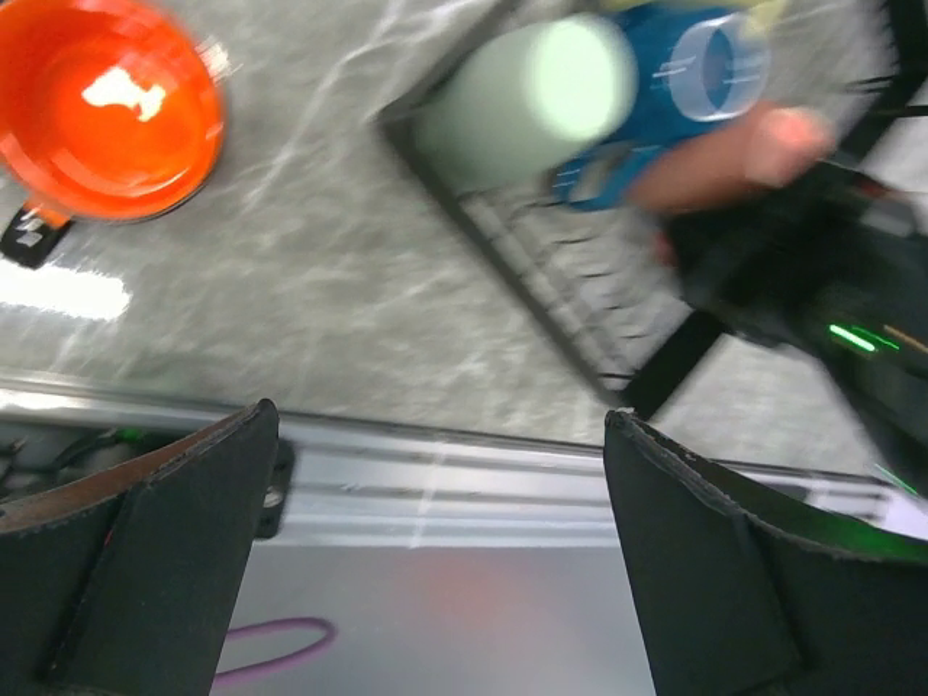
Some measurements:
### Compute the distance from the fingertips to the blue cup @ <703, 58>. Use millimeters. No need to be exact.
235 mm.

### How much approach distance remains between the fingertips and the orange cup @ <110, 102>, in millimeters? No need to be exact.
193 mm.

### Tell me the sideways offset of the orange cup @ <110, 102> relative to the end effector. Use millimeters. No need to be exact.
Left 174 mm.

